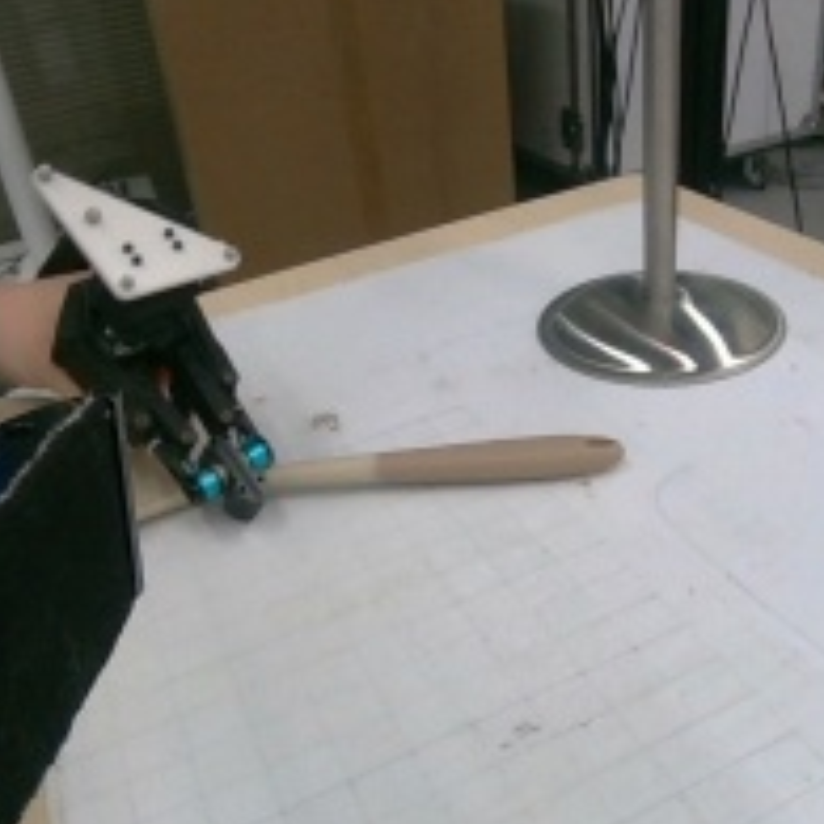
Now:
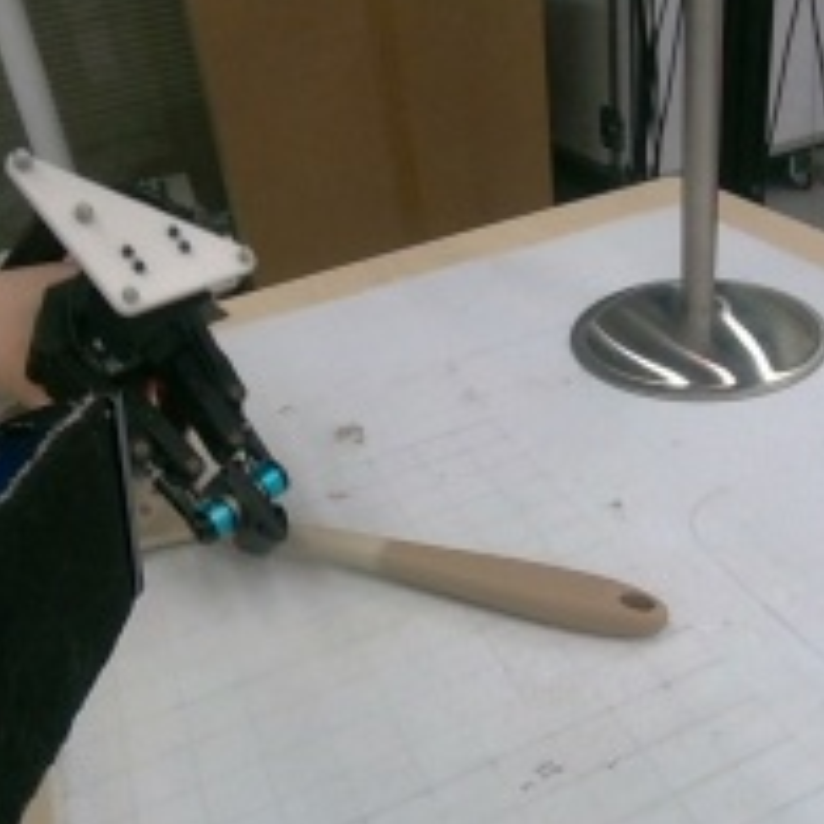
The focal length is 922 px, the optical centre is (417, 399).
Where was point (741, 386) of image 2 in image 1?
[702, 371]
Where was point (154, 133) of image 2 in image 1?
[114, 134]
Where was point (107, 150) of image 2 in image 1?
[69, 151]
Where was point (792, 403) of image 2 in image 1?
[750, 386]
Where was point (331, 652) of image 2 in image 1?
[315, 627]
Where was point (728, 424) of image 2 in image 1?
[690, 407]
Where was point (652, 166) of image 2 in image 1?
[612, 166]
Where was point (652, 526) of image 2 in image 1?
[620, 502]
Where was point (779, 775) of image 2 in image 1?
[742, 727]
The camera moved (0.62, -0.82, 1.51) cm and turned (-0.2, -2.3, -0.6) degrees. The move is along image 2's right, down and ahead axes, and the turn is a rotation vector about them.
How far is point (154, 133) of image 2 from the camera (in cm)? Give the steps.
Same point in image 1: (114, 134)
Lens distortion: small
With the camera's turn undone = (114, 134) rotated by (0.2, 2.3, 0.6) degrees = (157, 131)
Disparity in x = 157 − 154 = 3 px, too small to triangulate
Estimated depth ≈ 281.7 cm
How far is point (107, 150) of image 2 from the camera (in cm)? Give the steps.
Same point in image 1: (69, 151)
Lens distortion: small
With the camera's turn undone = (69, 151) rotated by (0.2, 2.3, 0.6) degrees = (113, 148)
Disparity in x = 113 − 107 = 6 px, too small to triangulate
Estimated depth ≈ 279.8 cm
